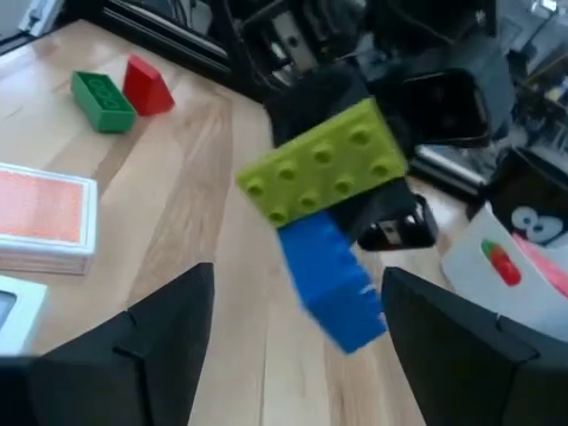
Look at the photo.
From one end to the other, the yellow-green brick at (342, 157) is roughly 6.1 centimetres.
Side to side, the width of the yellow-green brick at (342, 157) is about 3.1 centimetres.
